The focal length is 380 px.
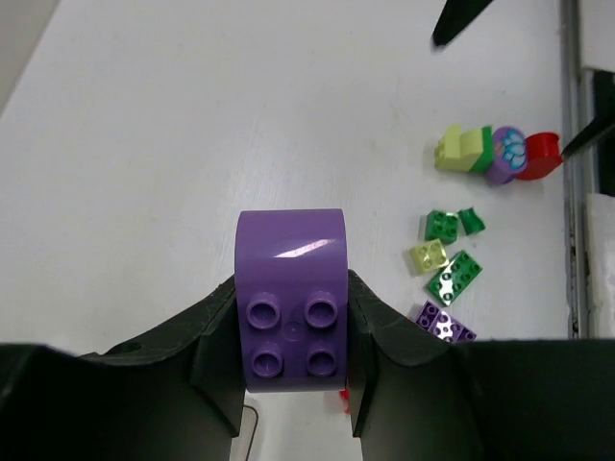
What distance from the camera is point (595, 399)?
3.0cm

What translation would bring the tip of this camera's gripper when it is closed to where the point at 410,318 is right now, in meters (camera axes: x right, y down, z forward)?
(0.117, 0.075, 0.264)

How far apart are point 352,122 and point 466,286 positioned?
244mm

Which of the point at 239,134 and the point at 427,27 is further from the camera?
the point at 427,27

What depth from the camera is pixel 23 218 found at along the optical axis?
0.403 metres

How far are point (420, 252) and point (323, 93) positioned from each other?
24.0cm

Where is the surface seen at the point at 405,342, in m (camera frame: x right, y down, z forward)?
(0.019, 0.022, 0.076)

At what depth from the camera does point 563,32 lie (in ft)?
1.839

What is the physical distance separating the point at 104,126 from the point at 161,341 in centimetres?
45.0

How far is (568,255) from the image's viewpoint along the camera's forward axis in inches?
17.85

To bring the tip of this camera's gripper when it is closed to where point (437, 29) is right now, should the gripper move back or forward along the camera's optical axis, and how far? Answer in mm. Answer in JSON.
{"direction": "forward", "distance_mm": 44}

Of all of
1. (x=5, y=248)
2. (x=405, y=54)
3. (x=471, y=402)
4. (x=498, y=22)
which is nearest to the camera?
(x=471, y=402)

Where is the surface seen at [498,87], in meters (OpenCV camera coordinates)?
(0.261, -0.205, 0.517)

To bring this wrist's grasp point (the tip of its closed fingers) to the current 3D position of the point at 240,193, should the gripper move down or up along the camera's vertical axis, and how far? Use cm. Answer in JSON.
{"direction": "up", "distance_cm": 6.5}

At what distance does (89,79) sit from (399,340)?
0.527 meters

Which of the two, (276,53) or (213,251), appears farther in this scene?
(276,53)

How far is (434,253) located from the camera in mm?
418

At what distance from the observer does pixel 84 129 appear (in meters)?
0.441

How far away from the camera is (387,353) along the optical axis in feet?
0.220

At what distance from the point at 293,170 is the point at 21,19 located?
0.364 metres

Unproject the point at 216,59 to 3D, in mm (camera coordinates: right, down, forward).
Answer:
(-122, -231, 489)

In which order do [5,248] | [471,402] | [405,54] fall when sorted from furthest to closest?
[405,54], [5,248], [471,402]

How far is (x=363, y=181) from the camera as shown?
0.457 m

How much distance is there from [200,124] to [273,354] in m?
0.409

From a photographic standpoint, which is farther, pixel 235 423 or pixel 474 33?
pixel 474 33

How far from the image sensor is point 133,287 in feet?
1.295

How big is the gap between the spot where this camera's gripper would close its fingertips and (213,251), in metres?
0.284
